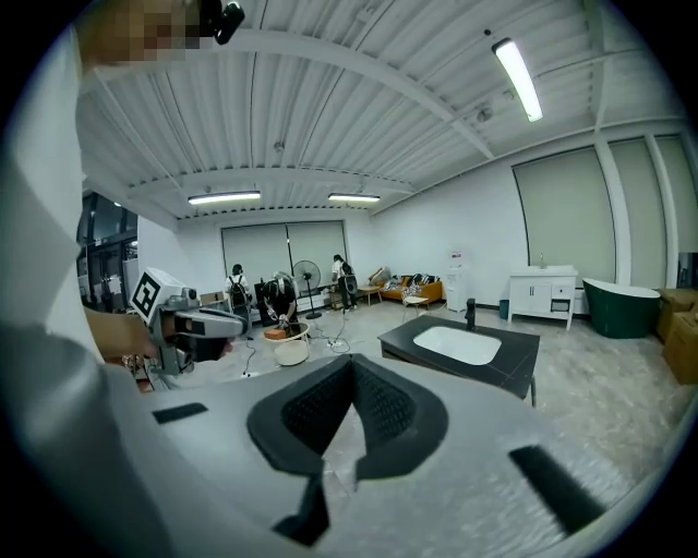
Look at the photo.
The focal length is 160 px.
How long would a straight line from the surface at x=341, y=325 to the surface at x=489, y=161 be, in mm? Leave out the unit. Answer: 4165
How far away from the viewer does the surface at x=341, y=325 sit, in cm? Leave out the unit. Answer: 331.6
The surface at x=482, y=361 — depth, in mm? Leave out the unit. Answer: 602
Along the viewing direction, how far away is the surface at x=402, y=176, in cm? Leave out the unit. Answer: 313.4
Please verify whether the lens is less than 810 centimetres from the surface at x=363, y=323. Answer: yes
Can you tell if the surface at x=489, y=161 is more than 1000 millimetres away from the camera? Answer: yes
